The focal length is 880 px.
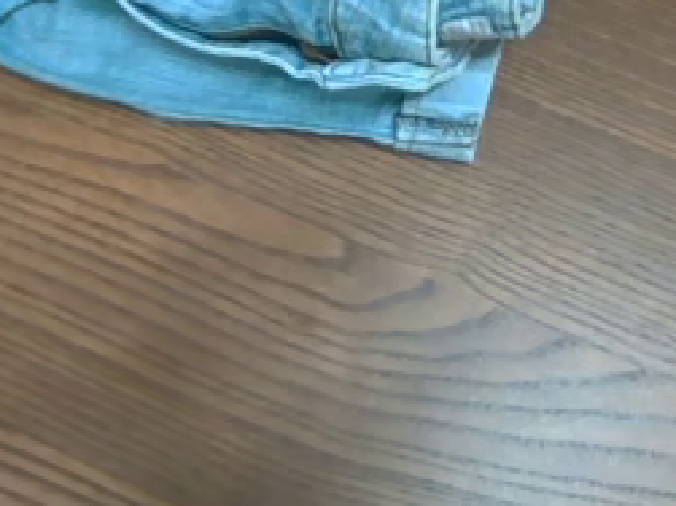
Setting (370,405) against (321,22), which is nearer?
(321,22)

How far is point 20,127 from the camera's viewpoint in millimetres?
376

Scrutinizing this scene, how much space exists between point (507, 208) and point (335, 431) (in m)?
0.117

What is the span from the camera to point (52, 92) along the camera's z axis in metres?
0.379

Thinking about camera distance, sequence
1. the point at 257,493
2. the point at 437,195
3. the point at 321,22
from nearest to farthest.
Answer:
the point at 321,22, the point at 257,493, the point at 437,195

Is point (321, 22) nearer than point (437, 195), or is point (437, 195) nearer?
point (321, 22)

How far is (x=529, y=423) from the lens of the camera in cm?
35.2

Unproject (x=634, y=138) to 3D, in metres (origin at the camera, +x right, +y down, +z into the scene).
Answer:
(0.130, -0.050, 0.376)

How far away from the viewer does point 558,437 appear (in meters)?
0.351

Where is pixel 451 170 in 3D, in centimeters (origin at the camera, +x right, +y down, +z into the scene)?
(4.9, -3.5, 37.3)

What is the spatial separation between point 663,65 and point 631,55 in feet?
0.050

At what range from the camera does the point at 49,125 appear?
37.7 centimetres

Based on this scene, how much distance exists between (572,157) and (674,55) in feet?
0.228

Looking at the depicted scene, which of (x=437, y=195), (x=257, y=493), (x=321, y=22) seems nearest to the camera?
(x=321, y=22)

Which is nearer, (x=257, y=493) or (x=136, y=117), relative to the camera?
(x=257, y=493)

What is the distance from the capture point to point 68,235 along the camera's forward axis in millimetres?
367

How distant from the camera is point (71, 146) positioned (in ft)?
1.229

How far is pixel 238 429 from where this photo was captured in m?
0.352

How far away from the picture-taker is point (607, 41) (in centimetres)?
38.5

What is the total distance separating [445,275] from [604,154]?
0.089m

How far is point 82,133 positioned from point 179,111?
45 mm

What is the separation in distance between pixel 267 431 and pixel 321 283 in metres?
0.063

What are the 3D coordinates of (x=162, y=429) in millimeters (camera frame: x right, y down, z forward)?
(-69, 70, 352)
